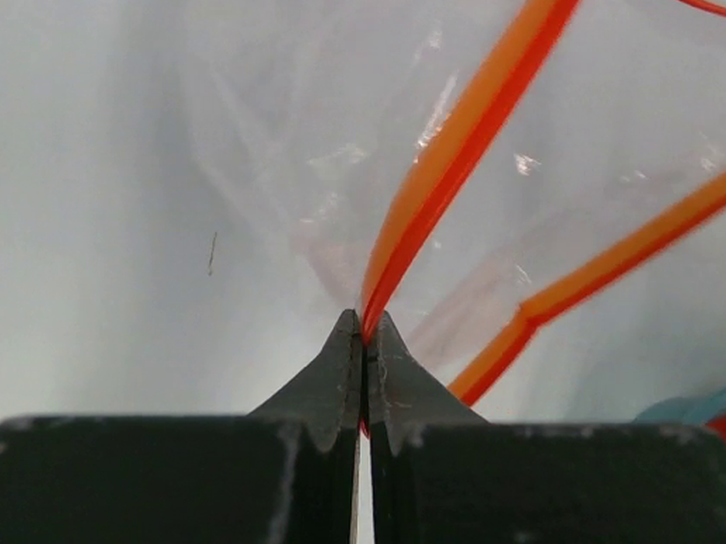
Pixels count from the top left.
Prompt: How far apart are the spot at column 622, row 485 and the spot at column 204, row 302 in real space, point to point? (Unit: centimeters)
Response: 29.7 cm.

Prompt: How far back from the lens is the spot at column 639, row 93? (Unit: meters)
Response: 0.367 m.

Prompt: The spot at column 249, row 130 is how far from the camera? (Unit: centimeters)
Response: 31.3 cm.

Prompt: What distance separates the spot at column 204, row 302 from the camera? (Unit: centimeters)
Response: 30.8 cm.

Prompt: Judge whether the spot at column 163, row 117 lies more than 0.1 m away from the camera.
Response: Yes.

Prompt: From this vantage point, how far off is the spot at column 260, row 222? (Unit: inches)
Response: 12.4 in.

